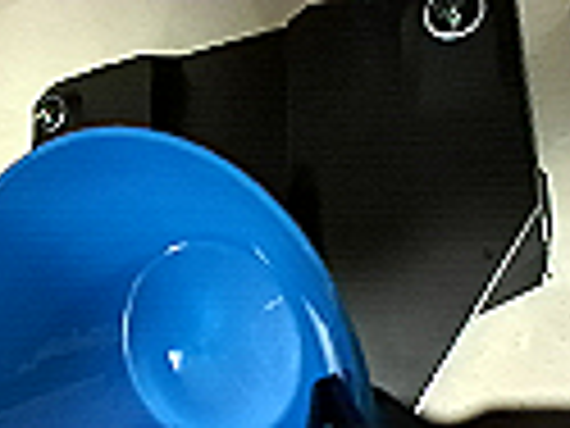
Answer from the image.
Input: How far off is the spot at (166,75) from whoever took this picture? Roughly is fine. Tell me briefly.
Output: 23 in, roughly.
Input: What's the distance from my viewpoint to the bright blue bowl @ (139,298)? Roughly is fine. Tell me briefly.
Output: Estimated at 7 in.
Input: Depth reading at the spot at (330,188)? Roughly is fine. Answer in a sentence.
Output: I'd estimate 17 in.
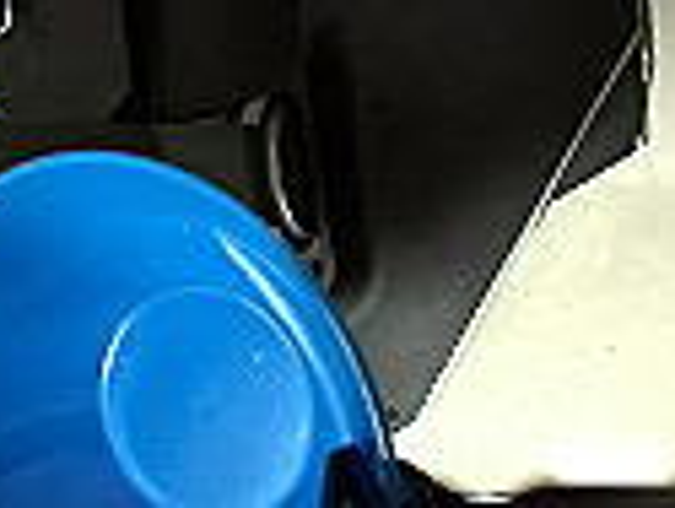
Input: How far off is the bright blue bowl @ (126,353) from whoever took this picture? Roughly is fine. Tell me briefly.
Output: 7 in, roughly.
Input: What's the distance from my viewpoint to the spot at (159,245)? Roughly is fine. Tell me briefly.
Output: Estimated at 6 in.
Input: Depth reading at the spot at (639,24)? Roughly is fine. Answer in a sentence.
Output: I'd estimate 13 in.
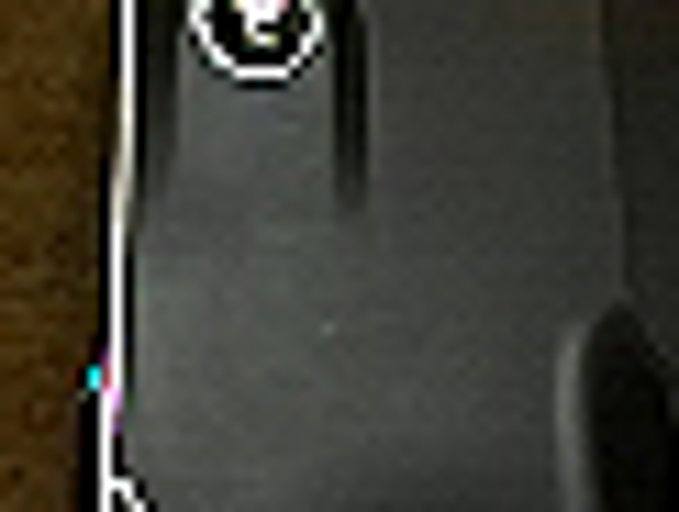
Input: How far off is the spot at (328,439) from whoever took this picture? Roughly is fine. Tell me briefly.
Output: 17 in, roughly.
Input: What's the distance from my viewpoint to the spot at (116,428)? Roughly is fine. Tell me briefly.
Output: Estimated at 17 in.
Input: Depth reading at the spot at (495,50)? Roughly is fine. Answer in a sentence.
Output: I'd estimate 19 in.
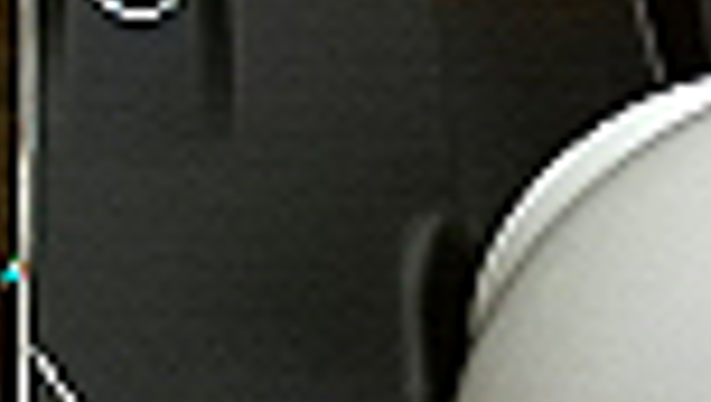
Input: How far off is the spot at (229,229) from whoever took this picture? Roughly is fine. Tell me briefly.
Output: 17 in, roughly.
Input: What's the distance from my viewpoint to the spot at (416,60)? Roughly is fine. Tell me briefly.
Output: Estimated at 19 in.
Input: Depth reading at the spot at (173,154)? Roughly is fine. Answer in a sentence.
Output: I'd estimate 17 in.
